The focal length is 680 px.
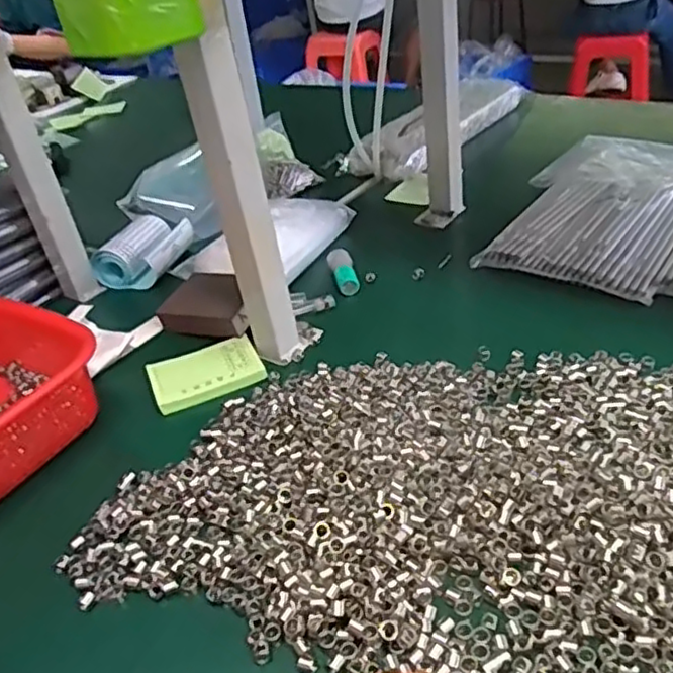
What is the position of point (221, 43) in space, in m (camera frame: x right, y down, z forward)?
(-0.080, -0.204, 0.493)

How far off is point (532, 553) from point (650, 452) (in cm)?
11.5

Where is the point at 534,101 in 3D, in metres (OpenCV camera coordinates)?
(0.345, -0.409, 1.198)

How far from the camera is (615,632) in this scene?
0.357 meters

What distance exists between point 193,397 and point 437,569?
28.1 cm

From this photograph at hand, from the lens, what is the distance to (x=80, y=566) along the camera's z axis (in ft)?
1.495

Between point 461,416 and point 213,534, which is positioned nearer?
point 213,534

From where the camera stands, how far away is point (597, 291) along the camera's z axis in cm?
65.3

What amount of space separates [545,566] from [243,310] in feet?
1.186

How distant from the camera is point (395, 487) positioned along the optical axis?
1.463ft

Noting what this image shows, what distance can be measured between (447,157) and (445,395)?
15.05 inches

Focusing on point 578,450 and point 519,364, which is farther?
point 519,364

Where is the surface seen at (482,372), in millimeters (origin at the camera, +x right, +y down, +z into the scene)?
(122, 30, 565)

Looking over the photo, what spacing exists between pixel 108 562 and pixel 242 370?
21.4 centimetres

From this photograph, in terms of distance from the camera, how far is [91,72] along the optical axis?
1821 mm

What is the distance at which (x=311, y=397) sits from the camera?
55.1 centimetres

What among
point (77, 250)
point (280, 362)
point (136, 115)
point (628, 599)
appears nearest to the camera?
point (628, 599)

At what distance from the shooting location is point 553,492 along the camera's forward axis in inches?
16.36

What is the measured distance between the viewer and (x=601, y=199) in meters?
0.769

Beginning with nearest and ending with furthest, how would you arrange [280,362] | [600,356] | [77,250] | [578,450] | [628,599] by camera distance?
[628,599], [578,450], [600,356], [280,362], [77,250]

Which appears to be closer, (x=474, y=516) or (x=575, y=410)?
(x=474, y=516)

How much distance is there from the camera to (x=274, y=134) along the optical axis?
100.7cm
